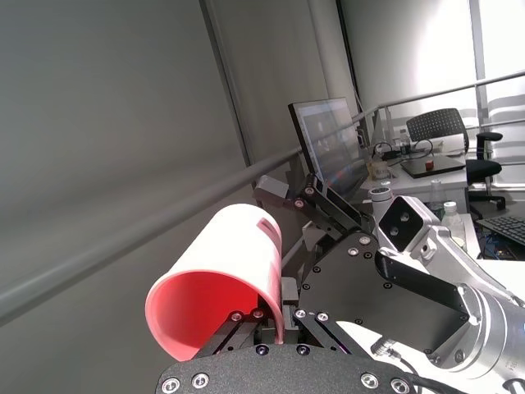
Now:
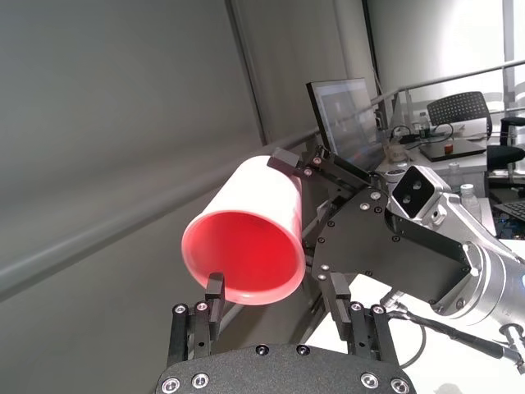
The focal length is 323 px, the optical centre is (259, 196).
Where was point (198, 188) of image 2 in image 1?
[178, 214]
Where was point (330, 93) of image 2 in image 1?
[312, 113]
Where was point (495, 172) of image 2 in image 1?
[473, 185]
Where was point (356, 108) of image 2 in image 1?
[338, 127]
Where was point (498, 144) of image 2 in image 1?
[475, 158]
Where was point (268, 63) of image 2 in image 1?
[250, 83]
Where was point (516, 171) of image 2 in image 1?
[493, 184]
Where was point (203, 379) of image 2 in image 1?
on the gripper
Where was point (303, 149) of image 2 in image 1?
[287, 168]
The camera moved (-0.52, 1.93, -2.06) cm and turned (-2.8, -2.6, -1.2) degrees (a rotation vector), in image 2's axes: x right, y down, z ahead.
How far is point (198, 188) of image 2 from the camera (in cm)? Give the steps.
Match in image 1: (178, 214)
Lens distortion: small
Without the rotation = (178, 214) rotated by (2.8, 2.6, 1.2) degrees = (193, 197)
Disparity in y = 197 − 188 = 9 px, too small to triangulate
Depth ≈ 71.3 cm
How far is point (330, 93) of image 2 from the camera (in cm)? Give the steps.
Match in image 1: (312, 113)
Lens distortion: small
Without the rotation = (312, 113) rotated by (2.8, 2.6, 1.2) degrees = (330, 96)
Disparity in y = 96 − 93 = 3 px, too small to triangulate
Depth ≈ 102.8 cm
